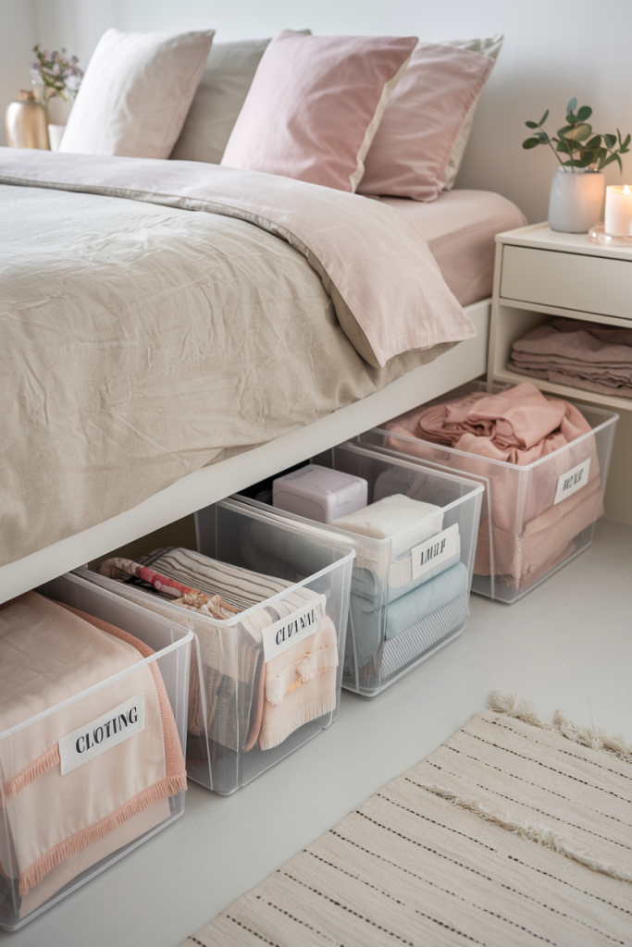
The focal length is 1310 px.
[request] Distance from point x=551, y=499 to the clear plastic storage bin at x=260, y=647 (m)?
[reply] 0.89
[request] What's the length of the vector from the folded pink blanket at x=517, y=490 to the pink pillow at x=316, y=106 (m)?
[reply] 1.06
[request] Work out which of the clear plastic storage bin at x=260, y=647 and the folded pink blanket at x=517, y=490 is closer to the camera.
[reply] clear plastic storage bin
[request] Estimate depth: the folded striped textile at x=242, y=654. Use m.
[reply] 2.32
